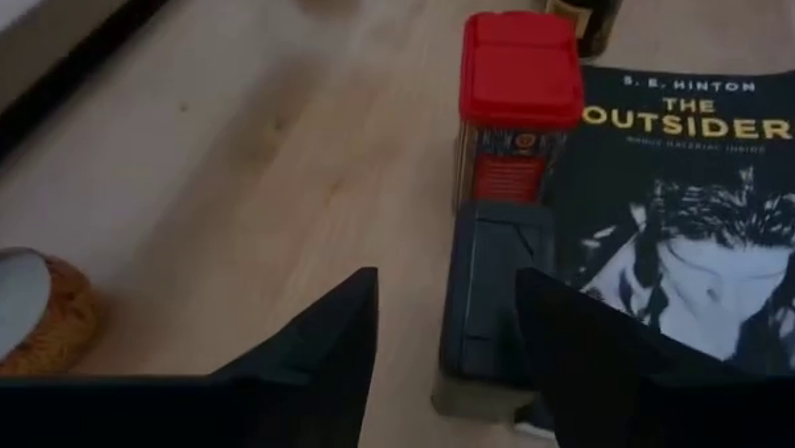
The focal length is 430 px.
Is the horizontal gap from the flat black book at x=697, y=224 to the left edge bigger than half the image width?
Yes.
Nudging the flat black book at x=697, y=224 sideways with fingers on its right side in the camera's view: toward the gripper or away from the gripper?
Toward the gripper.
